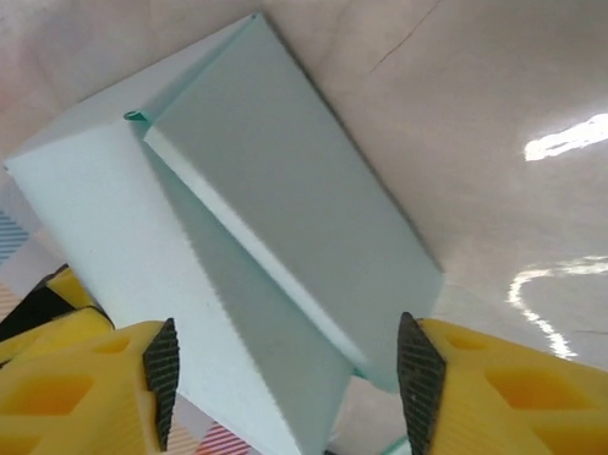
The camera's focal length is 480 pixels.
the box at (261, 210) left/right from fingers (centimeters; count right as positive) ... -0.6
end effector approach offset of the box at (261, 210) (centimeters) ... 2.5
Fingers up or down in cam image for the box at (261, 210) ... up
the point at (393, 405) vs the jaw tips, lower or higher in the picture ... lower
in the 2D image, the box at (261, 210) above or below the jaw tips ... above
